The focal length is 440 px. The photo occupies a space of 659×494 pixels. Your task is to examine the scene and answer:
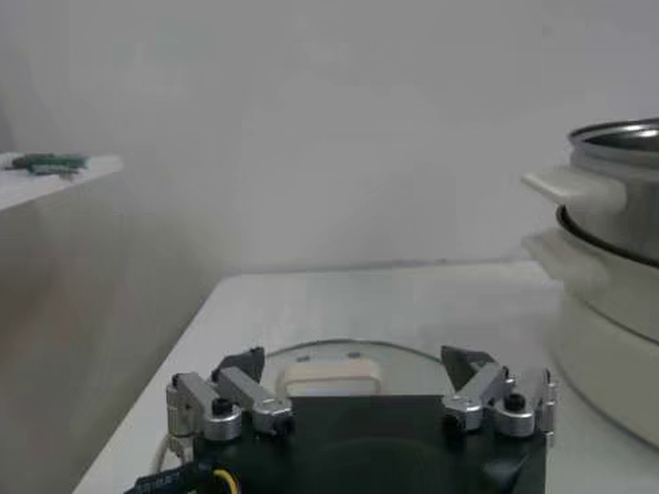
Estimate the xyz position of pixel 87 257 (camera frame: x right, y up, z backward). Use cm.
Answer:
(-40.4, -1.7, -73.4)

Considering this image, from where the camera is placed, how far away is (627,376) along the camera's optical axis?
0.32 meters

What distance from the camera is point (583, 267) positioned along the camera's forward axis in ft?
1.07

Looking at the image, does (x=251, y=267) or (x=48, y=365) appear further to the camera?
(x=48, y=365)

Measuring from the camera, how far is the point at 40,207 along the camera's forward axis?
0.71 m

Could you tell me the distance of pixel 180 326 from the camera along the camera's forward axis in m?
0.76

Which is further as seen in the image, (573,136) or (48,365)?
(48,365)

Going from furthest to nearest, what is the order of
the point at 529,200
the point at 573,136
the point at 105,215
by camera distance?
the point at 105,215, the point at 529,200, the point at 573,136

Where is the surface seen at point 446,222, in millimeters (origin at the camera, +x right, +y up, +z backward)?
(178, 38, -678)

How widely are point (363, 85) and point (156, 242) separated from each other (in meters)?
0.41

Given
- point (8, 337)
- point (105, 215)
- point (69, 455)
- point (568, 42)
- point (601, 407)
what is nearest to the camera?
point (601, 407)

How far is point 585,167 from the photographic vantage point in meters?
0.34

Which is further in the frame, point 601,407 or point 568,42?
point 568,42

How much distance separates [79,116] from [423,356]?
60.4cm

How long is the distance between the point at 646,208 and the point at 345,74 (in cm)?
43.9

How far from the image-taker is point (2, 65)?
650 millimetres

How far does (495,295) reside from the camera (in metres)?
0.58

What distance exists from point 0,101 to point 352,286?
60.1 centimetres

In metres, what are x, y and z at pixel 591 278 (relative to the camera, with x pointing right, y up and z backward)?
(0.192, -0.023, -0.324)

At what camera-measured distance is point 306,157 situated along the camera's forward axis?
663mm

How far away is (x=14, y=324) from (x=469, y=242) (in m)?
0.80

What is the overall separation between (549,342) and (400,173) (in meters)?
0.31

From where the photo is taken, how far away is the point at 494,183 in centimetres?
65.5
